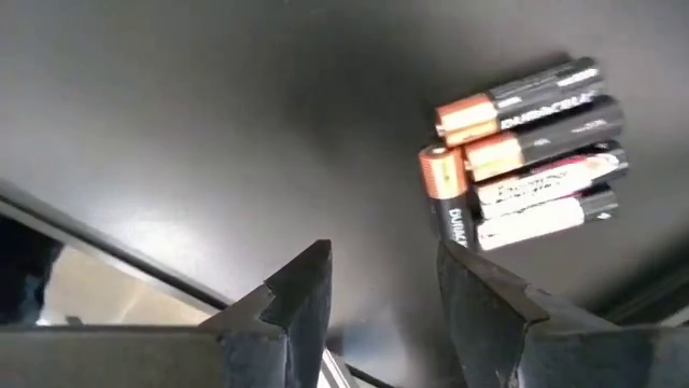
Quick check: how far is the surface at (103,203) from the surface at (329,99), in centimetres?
approximately 10.7 centimetres
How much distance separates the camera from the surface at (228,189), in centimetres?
approximately 14.5 centimetres
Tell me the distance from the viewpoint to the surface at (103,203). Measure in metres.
approximately 0.149 metres
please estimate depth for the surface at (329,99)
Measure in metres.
approximately 0.127 metres
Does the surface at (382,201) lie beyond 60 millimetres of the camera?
yes
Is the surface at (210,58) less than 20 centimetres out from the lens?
yes
